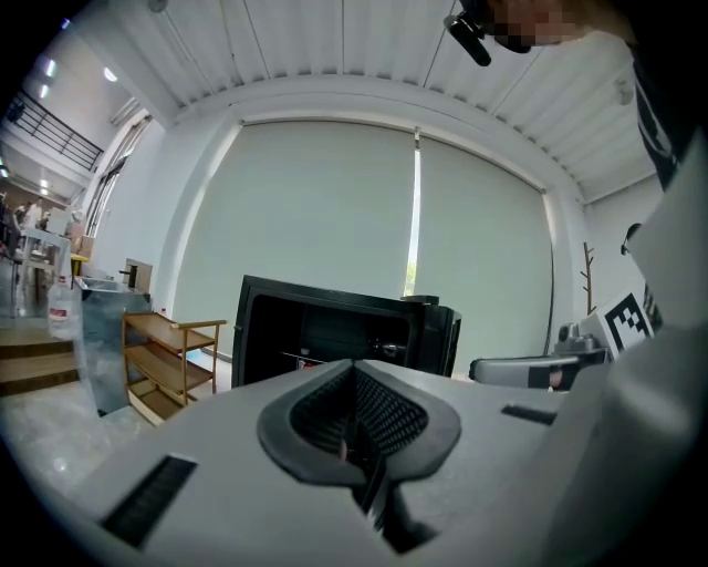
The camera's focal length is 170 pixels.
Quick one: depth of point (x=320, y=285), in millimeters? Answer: about 1051mm
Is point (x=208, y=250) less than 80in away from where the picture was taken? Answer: yep
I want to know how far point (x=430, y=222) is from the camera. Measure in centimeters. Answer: about 112.1cm
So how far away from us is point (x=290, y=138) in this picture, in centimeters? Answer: about 117.3cm
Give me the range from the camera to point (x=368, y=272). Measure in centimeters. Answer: about 106.8cm
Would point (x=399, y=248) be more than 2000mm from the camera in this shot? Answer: nope
